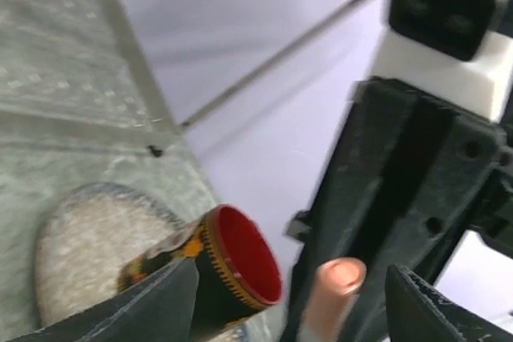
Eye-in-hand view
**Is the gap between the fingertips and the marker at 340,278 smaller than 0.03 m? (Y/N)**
Y.

